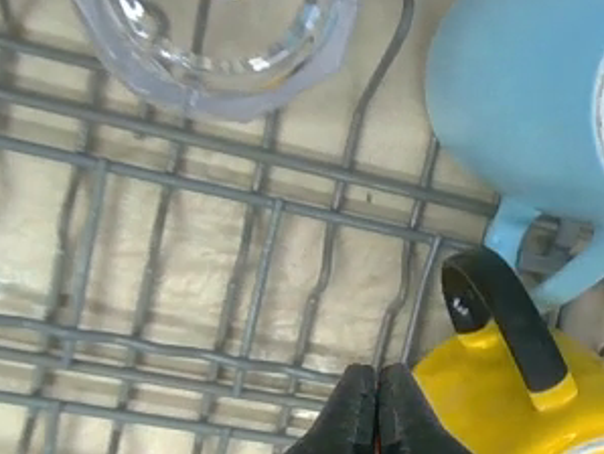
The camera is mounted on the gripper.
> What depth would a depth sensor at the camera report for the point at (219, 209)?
~0.284 metres
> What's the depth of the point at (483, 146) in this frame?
~0.239 metres
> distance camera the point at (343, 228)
~0.291 metres
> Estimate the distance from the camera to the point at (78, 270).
~0.279 metres
